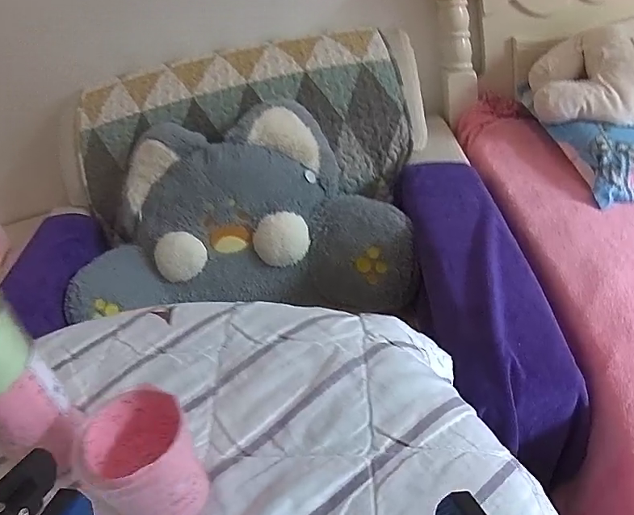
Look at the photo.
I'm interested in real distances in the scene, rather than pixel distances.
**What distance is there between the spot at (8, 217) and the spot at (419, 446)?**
Close to 1396 mm.

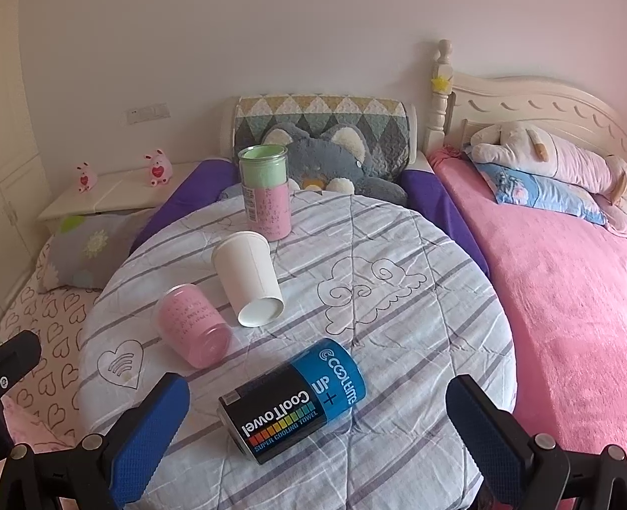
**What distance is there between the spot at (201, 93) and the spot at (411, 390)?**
Close to 1414 mm.

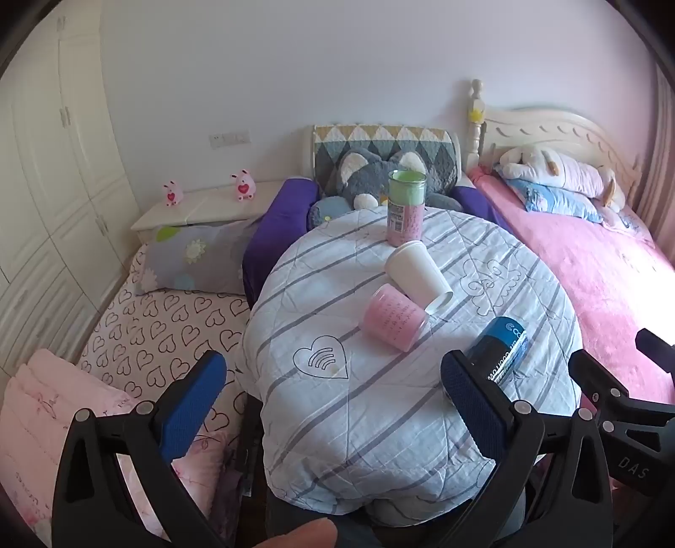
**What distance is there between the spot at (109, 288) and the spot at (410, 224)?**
Close to 1915 mm.

